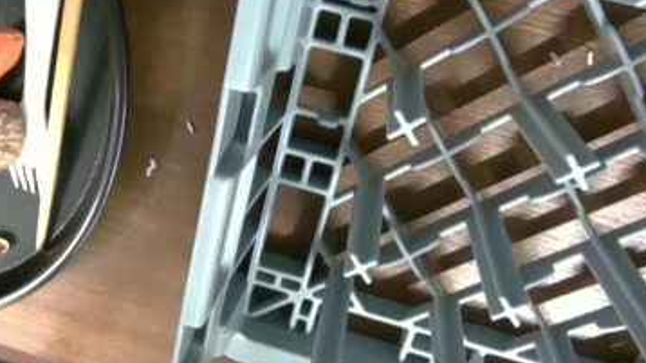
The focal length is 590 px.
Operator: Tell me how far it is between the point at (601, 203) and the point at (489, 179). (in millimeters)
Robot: 51 millimetres
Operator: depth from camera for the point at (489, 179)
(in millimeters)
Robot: 291 millimetres
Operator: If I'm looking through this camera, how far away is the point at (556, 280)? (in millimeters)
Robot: 307 millimetres
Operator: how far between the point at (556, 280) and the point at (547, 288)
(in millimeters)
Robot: 6 millimetres
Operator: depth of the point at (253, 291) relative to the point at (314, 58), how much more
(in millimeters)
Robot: 43 millimetres
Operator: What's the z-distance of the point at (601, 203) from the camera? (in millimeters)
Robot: 289 millimetres
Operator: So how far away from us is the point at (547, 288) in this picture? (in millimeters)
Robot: 310 millimetres
